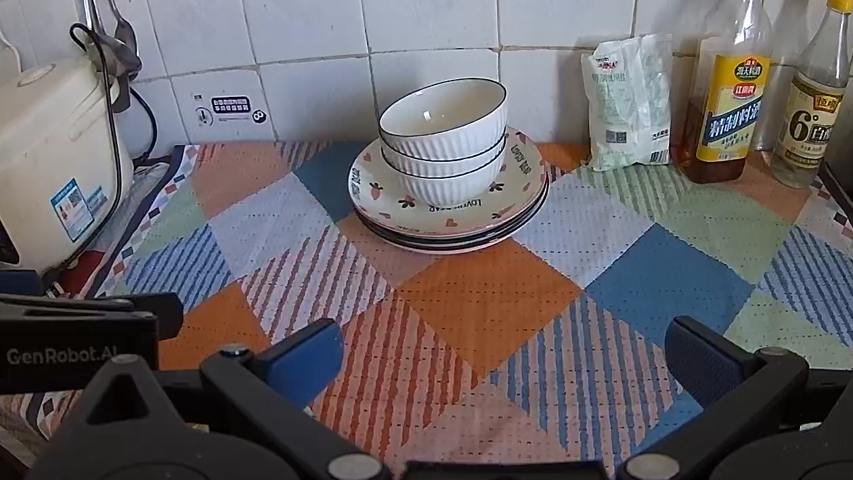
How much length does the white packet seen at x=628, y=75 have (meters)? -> 0.142 m
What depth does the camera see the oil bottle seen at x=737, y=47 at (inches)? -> 18.3 in
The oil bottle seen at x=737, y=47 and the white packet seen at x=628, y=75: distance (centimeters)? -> 12.7 cm
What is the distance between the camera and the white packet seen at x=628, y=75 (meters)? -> 0.532 m
